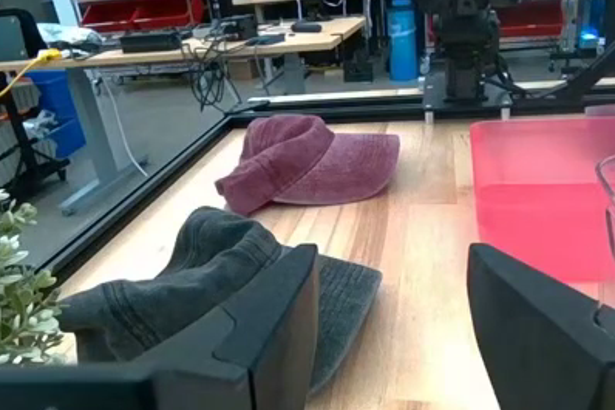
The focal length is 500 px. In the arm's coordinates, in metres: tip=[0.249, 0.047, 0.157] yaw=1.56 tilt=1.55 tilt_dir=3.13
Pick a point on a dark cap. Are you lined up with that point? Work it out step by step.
Dark cap: at (210, 249)
Spot straight below the gripper: below the picture
Offset right in the picture ≈ -0.124 m
Offset up in the picture ≈ 0.229 m
Picture right, in the arm's axes = (cos(yaw), sin(yaw)) = (cos(1.56), sin(1.56)) = (0.011, 1.000)
Picture up, in the arm's axes = (-sin(yaw), cos(yaw)) = (-1.000, 0.011)
Move = offset right × picture right + offset up × picture up = -0.124 × (0.011, 1.000) + 0.229 × (-1.000, 0.011) = (-0.230, -0.121) m
Goal = tip + move = (0.249, 0.047) + (-0.230, -0.121) = (0.019, -0.074) m
Length of the move = √((-0.230)² + (-0.121)²) = 0.260 m
Lined up (within 0.02 m)? 0.260 ≥ 0.02, so no
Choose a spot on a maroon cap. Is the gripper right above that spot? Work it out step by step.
Maroon cap: at (308, 163)
Spot straight below the gripper: below the picture
Offset right in the picture ≈ -0.066 m
Offset up in the picture ≈ 0.406 m
Picture right, in the arm's axes = (cos(yaw), sin(yaw)) = (cos(1.56), sin(1.56)) = (0.011, 1.000)
Picture up, in the arm's axes = (-sin(yaw), cos(yaw)) = (-1.000, 0.011)
Move = offset right × picture right + offset up × picture up = -0.066 × (0.011, 1.000) + 0.406 × (-1.000, 0.011) = (-0.407, -0.062) m
Goal = tip + move = (0.249, 0.047) + (-0.407, -0.062) = (-0.158, -0.015) m
Length of the move = √((-0.407)² + (-0.062)²) = 0.412 m
Lined up (within 0.02 m)? 0.412 ≥ 0.02, so no
